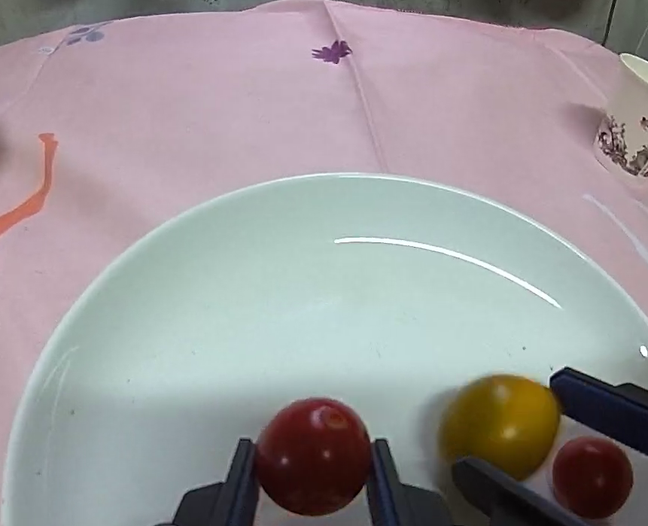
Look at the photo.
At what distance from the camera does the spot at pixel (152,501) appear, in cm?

Approx. 12.9 cm

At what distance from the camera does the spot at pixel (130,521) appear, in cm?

Approx. 12.3 cm

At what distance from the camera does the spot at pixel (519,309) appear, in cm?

Approx. 19.3 cm

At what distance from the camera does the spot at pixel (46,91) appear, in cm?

Approx. 28.2 cm

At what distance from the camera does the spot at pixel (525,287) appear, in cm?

Approx. 19.6 cm

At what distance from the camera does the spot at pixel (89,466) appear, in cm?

Approx. 12.7 cm

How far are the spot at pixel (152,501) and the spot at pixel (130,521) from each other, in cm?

Approx. 1.1 cm

